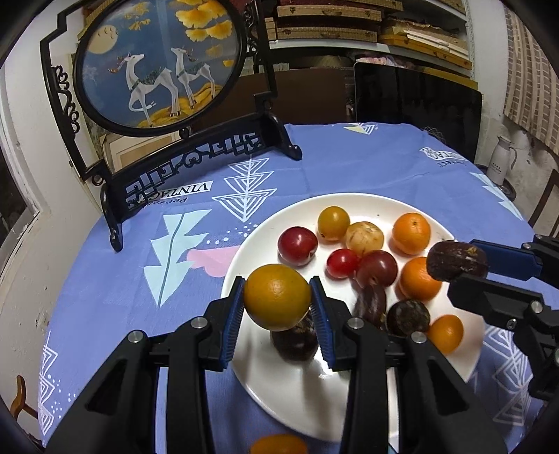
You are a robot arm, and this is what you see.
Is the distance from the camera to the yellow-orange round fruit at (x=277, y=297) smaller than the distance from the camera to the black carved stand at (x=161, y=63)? Yes
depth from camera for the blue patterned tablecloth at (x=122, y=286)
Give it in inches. 9.0 inches
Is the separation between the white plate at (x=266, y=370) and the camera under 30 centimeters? Yes
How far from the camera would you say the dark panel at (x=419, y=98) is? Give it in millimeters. 794 millimeters
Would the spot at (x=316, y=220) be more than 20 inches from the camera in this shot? No
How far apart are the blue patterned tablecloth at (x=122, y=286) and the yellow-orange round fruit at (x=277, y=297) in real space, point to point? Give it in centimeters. 25.4 centimeters
